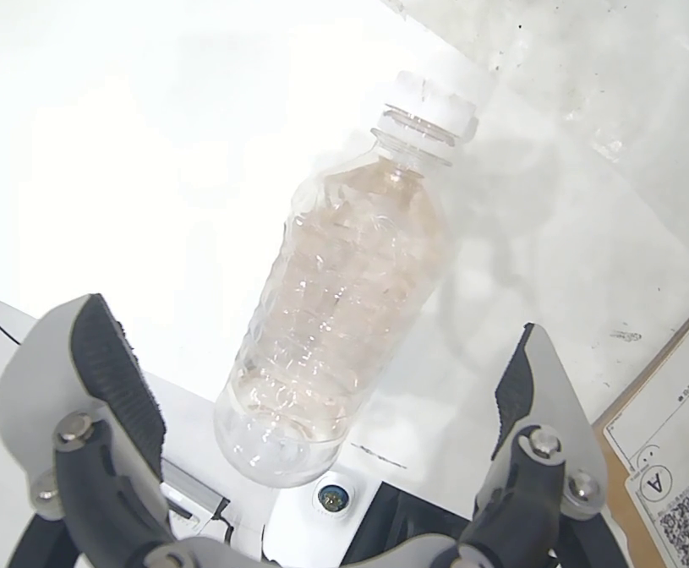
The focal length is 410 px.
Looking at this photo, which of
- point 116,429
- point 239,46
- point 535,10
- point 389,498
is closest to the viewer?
point 116,429

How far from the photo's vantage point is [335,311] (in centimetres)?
16.0

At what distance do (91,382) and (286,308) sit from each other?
8.1 cm

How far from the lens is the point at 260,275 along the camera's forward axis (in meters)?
0.216

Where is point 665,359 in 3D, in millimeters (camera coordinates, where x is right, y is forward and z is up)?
(147, 185, -34)

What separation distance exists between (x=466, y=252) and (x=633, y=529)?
0.134 m

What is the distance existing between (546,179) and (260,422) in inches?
6.30

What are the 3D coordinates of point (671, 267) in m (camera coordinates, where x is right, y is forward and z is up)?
(0.142, 0.178, 0.007)

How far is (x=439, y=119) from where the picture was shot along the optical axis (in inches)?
5.26

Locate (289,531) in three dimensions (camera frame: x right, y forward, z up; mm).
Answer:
(-99, 701, -451)

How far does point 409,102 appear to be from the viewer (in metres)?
0.134

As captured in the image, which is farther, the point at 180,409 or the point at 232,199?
the point at 180,409

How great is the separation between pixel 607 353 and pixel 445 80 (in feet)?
0.483

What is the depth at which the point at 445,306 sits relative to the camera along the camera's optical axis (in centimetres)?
20.3

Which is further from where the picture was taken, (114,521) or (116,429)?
(116,429)

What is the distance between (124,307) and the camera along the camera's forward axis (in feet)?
0.782

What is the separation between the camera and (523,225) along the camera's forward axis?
183 mm

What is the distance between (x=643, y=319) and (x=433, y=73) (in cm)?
14.5

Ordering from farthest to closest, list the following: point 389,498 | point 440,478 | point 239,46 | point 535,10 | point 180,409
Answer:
1. point 180,409
2. point 389,498
3. point 440,478
4. point 239,46
5. point 535,10

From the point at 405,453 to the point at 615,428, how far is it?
0.111 meters

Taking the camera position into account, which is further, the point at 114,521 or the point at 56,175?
the point at 56,175

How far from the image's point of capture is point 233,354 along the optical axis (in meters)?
0.238

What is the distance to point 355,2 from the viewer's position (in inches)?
6.40
